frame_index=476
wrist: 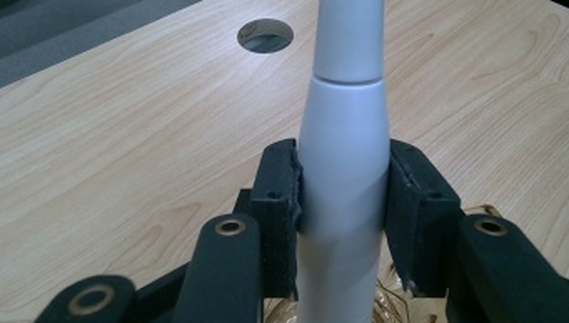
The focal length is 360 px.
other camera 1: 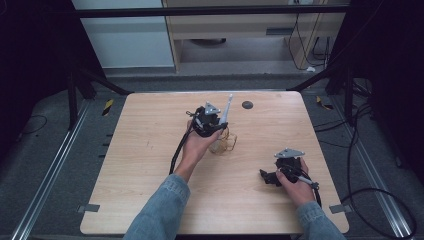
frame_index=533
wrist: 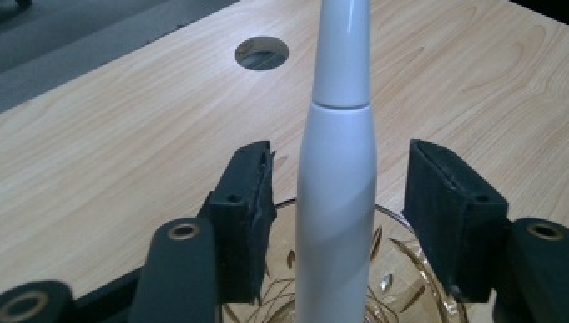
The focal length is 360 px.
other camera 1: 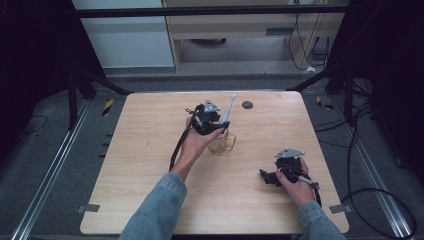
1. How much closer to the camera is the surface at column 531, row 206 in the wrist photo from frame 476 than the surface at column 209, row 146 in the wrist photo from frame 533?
2.1in
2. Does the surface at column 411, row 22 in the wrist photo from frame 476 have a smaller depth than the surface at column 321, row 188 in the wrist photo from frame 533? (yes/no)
No
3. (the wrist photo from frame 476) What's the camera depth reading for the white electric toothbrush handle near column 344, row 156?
3.4in
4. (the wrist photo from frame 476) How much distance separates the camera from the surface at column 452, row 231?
2.9in
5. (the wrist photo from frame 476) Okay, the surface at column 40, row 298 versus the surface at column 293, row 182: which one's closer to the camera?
The surface at column 293, row 182
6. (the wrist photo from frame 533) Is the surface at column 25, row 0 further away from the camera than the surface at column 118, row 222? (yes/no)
Yes
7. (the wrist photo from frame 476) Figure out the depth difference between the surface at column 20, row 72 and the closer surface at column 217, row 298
43.4in
